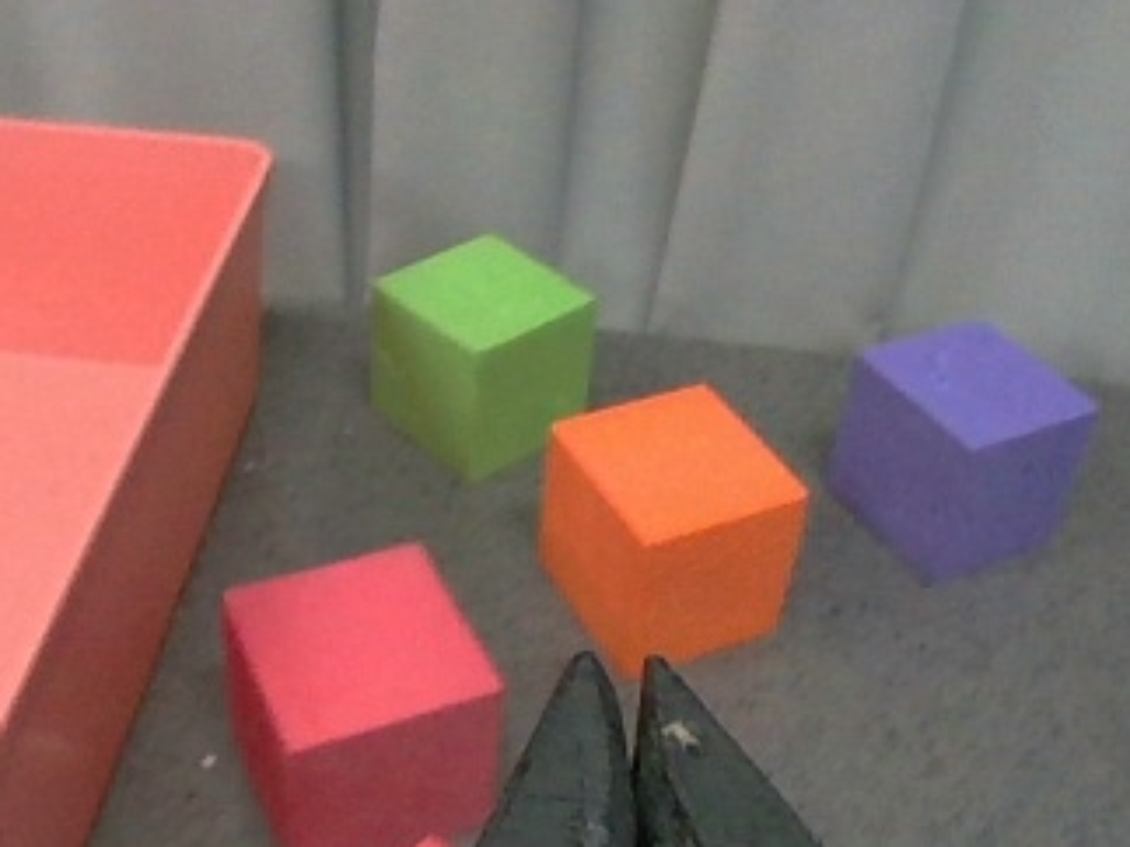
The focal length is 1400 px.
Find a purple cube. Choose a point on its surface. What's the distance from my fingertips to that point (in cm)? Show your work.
Where the fingertips would meet: at (592, 749), depth: about 10.2 cm
Purple cube: at (956, 453), depth: about 46.0 cm
Ahead = object depth - fingertip depth = 46.0 - 10.2 = 35.8 cm
Right of the fingertips: about 15.1 cm
Down from the fingertips: about -2.2 cm
Straight-line distance = sqrt(ahead^2 + right^2 + down^2) = sqrt(35.8^2 + 15.1^2 + (-2.2)^2) = 38.9 cm
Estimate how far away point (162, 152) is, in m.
0.51
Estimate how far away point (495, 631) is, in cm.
46.3
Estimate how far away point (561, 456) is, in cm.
44.9
